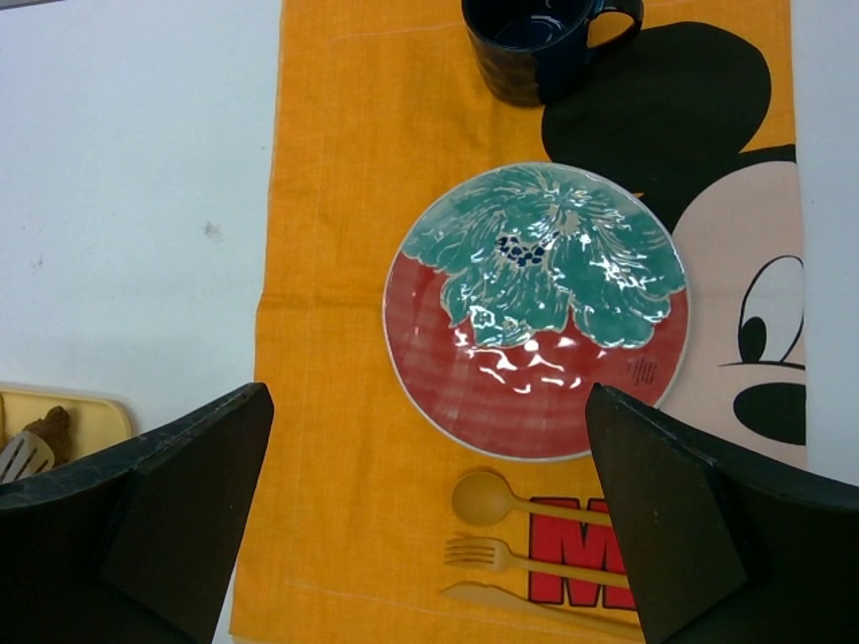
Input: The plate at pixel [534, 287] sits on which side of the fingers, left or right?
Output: I'd say right.
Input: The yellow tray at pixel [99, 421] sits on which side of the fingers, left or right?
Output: I'd say left.
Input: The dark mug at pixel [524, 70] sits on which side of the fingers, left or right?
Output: I'd say right.
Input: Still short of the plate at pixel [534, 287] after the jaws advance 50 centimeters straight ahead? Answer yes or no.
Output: no
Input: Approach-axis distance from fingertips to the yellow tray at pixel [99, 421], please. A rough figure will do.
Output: About 16 centimeters.
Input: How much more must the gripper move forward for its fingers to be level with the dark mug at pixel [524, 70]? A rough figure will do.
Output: Something like 29 centimeters.
